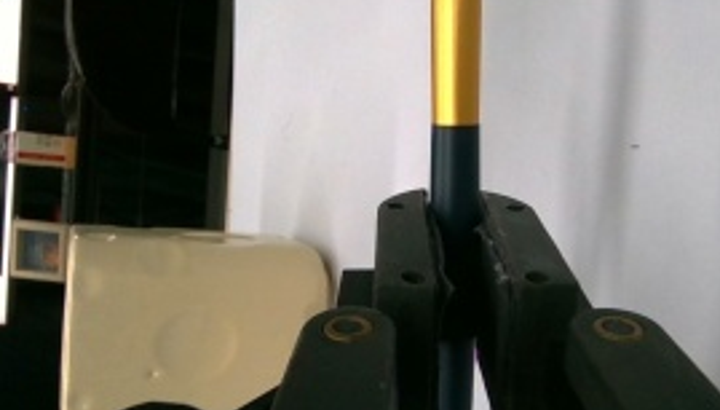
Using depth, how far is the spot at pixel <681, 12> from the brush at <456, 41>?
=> A straight line from the spot at pixel <681, 12> to the brush at <456, 41> would be 0.075 m long.
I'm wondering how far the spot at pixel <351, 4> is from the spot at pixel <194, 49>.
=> distance from the spot at pixel <194, 49> to the spot at pixel <351, 4> is roughly 1.543 m
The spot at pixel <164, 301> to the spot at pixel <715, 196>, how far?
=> The distance separating the spot at pixel <164, 301> and the spot at pixel <715, 196> is roughly 0.199 m.
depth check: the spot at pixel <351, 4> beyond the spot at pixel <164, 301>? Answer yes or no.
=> Yes
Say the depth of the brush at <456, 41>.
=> From the lens, the brush at <456, 41> is about 0.080 m away.
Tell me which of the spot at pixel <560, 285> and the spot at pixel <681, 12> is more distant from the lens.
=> Out of the spot at pixel <560, 285> and the spot at pixel <681, 12>, the one further from the camera is the spot at pixel <681, 12>.
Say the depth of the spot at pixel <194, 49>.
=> The spot at pixel <194, 49> sits 1.716 m from the camera.
